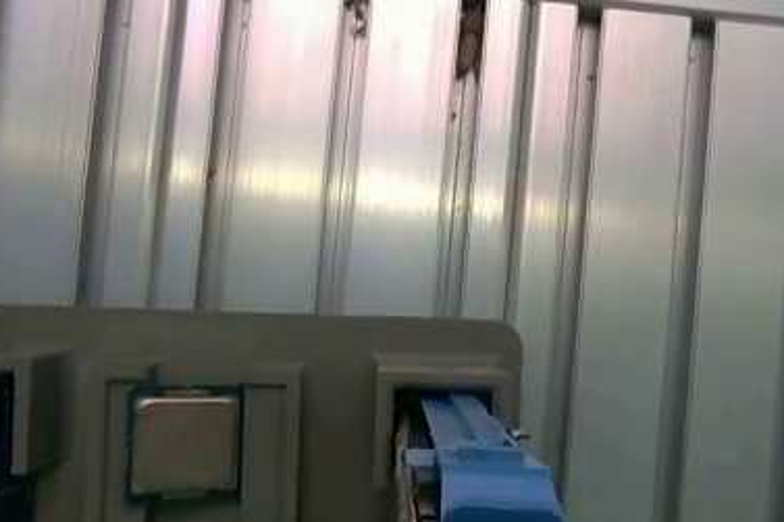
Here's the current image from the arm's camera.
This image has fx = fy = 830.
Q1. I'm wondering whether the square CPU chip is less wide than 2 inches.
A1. yes

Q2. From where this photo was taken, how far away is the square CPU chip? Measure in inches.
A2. 10

